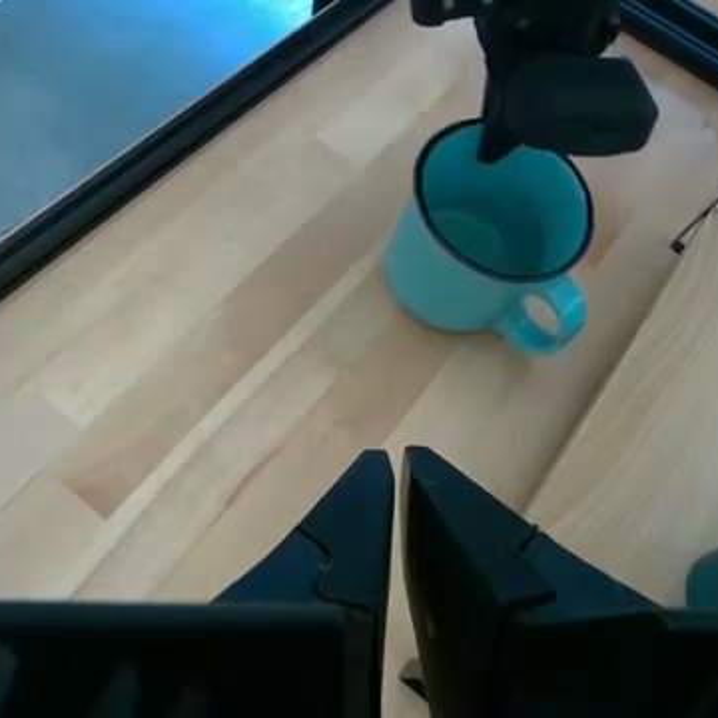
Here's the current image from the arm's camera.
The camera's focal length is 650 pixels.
Q1. Would swinging the camera right bring the handle closer to the middle of the image?
A: no B: yes
A1. B

Q2. If someone blew on the handle from the side facing the middle of the photo, which way would it drift in the image, right or left?
A: left B: right
A2. B

Q3. After a pan to centre the teal mug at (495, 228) that goes twice as far as needed, on which side of centre does the teal mug end up, right or left?
A: left B: right
A3. A

